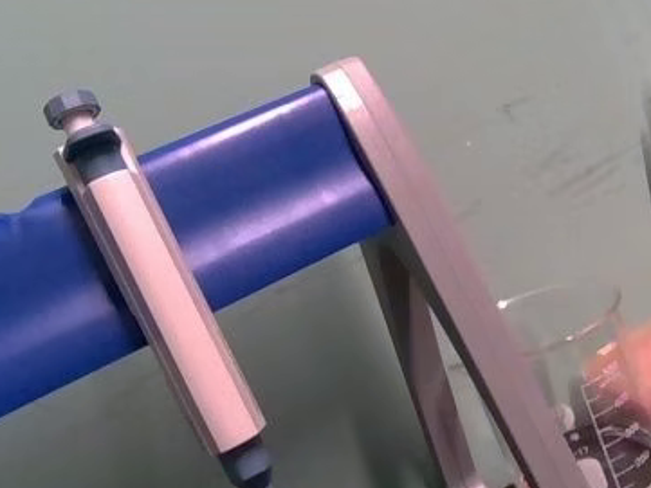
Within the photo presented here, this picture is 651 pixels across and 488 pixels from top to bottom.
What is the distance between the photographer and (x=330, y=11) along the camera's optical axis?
0.477m

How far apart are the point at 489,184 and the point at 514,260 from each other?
6.0cm

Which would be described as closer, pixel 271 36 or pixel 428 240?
pixel 428 240

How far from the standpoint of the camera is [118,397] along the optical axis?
439 millimetres

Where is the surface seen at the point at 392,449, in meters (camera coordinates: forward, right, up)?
(0.491, 0.047, -0.144)

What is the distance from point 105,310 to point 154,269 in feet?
0.100

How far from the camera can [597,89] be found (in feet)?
1.758

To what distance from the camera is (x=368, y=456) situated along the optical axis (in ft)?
1.599

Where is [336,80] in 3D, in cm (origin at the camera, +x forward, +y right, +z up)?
(31.2, 0.5, 7.1)

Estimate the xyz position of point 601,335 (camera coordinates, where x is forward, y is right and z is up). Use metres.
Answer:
(0.405, 0.163, -0.054)

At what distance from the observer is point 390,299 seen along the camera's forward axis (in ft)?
1.343

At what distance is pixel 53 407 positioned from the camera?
0.431 metres

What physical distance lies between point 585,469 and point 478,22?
1.026ft

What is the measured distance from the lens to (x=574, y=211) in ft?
1.758

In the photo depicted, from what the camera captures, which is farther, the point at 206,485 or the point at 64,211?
the point at 206,485

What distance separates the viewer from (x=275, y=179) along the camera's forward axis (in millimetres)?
288

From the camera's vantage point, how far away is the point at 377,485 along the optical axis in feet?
1.607

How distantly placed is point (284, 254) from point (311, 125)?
5.5cm

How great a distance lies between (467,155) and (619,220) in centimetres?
14.5

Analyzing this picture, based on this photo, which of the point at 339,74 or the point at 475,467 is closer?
the point at 339,74

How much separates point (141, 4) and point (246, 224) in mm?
230
